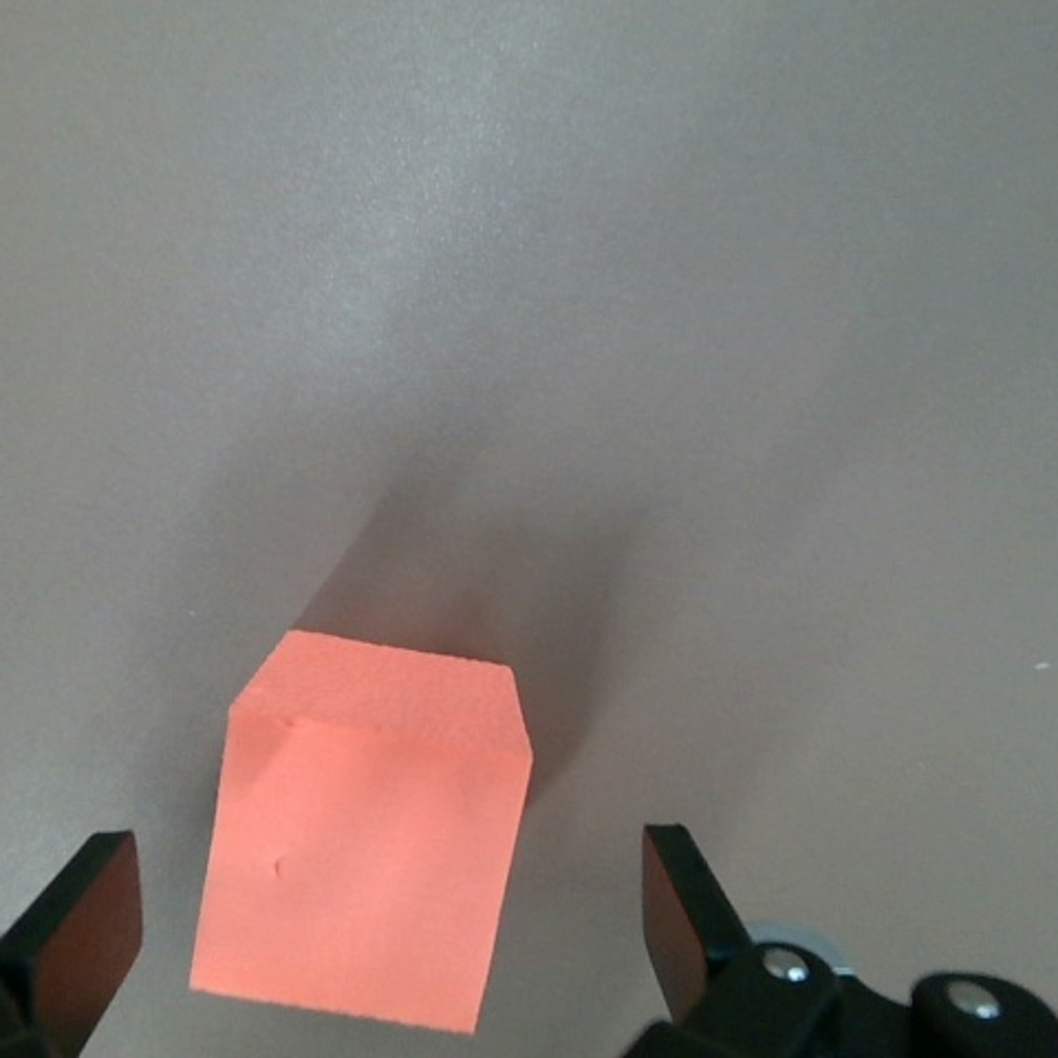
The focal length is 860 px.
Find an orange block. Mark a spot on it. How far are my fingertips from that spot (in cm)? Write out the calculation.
Where the fingertips would meet: at (391, 843), depth ≈ 16.4 cm
Orange block: at (369, 834), depth ≈ 17.0 cm
Ahead = object depth − fingertip depth = 17.0 − 16.4 = 0.6 cm
Right of the fingertips ≈ -0.5 cm
Down from the fingertips ≈ 0.0 cm
Total distance = √(ahead² + right² + down²) = √(0.6² + (-0.5)² + 0.0²) = 0.8 cm
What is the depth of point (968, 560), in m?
0.222
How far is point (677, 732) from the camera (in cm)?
22.8
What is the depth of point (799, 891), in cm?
23.5
